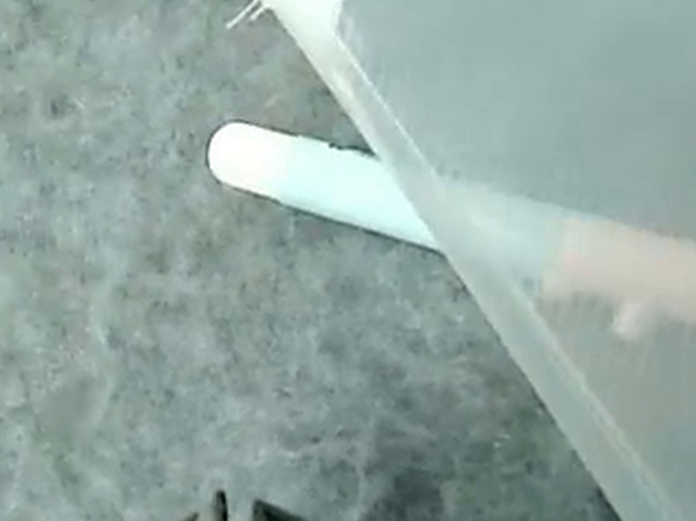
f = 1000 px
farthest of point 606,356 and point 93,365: Point 93,365.
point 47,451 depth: 0.169 meters.
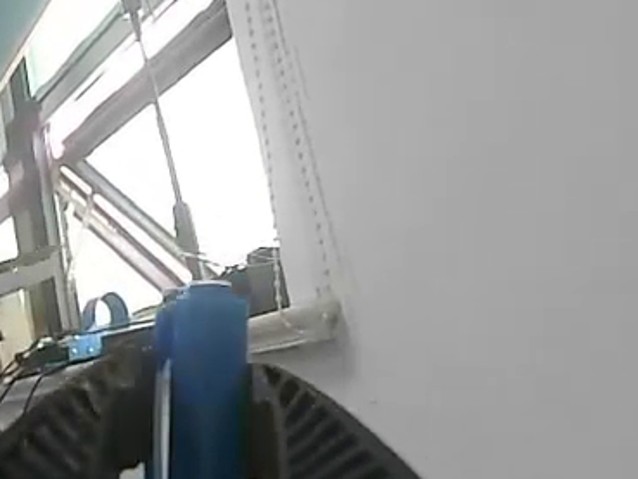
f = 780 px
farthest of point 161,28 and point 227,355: Point 161,28.
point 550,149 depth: 0.455 meters.
